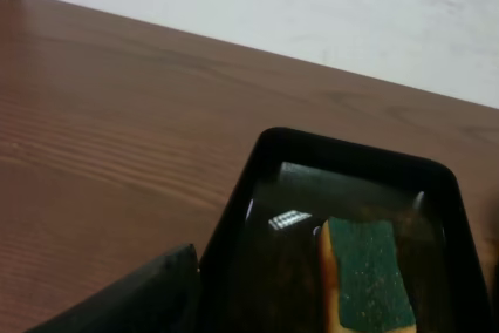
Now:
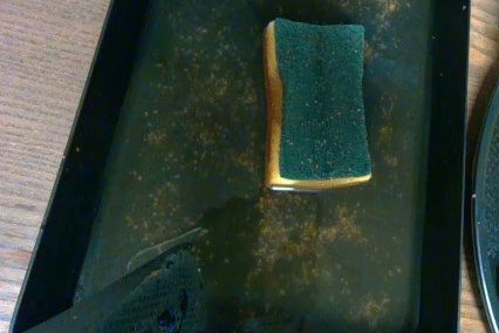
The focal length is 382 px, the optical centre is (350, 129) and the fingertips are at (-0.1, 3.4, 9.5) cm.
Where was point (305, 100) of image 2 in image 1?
[354, 271]
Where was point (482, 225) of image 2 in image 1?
out of view
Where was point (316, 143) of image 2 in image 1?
[367, 303]
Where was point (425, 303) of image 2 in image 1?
out of view
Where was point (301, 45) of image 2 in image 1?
[348, 234]
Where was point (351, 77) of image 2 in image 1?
[388, 254]
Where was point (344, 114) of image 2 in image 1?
[387, 279]
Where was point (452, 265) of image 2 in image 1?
out of view
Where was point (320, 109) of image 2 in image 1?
[367, 279]
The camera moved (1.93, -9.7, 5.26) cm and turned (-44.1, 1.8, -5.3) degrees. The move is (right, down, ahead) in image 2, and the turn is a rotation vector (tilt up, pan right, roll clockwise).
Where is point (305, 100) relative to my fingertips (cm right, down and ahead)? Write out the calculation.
Same point in image 1: (354, 271)
Lens distortion: small
Without the rotation = (354, 271) rotated by (44.1, -1.8, 5.3) degrees = (342, -39)
Shift in y = -39 - 100 = -139 px
Pixels from centre = -39 - 129 = -168 px
Depth = (focal length × move down - pixels from centre × move ahead) / shift = (382 × (-9.7) - (-168) × 5.26) / (-139) = (-3705.4 - (-883.68)) / (-139) = -2821.72 / (-139) = 20.3 cm
Right of the camera = (x - centre x) × depth / focal length = (305 - 350) × 20.3 / 382 = -2.4 cm
Down from the camera = (y - centre y) × depth / focal length = (100 - 129) × 20.3 / 382 = -1.5 cm
Offset = (right, down, depth) - fingertips = (-2.4, -1.5, 20.3) - (-0.1, 3.4, 9.5) = (-2.3, -4.9, 10.8) cm
Between the fingers? no
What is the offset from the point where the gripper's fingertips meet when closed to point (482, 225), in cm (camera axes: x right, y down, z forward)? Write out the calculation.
Same point in image 1: out of view, so can't triangulate
Depth ≈ 23.2 cm
Right of the camera = (x - centre x) × depth / focal length = (482 - 350) × 23.2 / 382 = 8.0 cm
Down from the camera = (y - centre y) × depth / focal length = (225 - 129) × 23.2 / 382 = 5.8 cm
Offset = (right, down, depth) - fingertips = (8.0, 5.8, 23.2) - (-0.1, 3.4, 9.5) = (8.1, 2.4, 13.7) cm
Between the fingers? no
